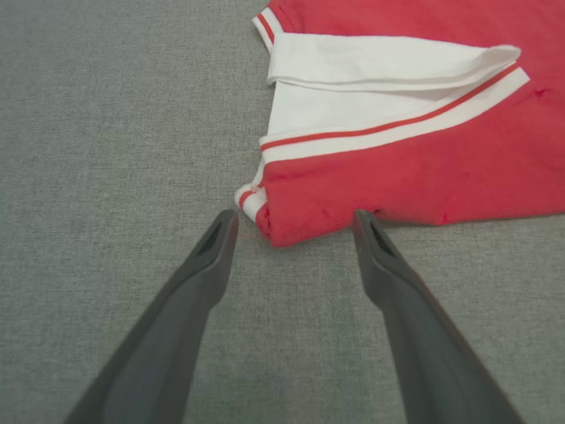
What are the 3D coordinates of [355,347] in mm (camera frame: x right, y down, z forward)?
(31, 58, 123)

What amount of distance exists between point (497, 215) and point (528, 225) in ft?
0.057

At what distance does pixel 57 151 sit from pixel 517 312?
0.247 meters

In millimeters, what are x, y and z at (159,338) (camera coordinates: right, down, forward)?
(-27, 28, 63)

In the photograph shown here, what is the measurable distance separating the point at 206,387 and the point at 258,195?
84 millimetres

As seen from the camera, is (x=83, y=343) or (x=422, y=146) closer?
(x=83, y=343)

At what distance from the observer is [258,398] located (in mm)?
118

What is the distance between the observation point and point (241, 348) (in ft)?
0.403

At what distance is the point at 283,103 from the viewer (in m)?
0.158

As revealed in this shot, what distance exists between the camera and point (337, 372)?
0.121 meters

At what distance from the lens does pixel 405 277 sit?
0.247ft

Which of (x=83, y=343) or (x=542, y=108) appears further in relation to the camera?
(x=542, y=108)

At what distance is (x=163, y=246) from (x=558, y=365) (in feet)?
0.612

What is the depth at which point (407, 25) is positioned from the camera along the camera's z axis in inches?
7.33

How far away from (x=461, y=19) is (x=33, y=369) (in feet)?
1.046

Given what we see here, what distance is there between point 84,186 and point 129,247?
0.044m

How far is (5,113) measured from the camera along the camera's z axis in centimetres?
16.9

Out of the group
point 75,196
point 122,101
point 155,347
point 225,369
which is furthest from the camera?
point 122,101

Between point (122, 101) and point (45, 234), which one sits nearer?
point (45, 234)

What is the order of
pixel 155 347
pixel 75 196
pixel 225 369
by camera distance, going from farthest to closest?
1. pixel 75 196
2. pixel 225 369
3. pixel 155 347

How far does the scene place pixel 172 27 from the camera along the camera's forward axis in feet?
0.643

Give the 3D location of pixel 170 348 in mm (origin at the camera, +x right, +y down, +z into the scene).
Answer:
(-24, 30, 63)

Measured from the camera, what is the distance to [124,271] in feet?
0.433
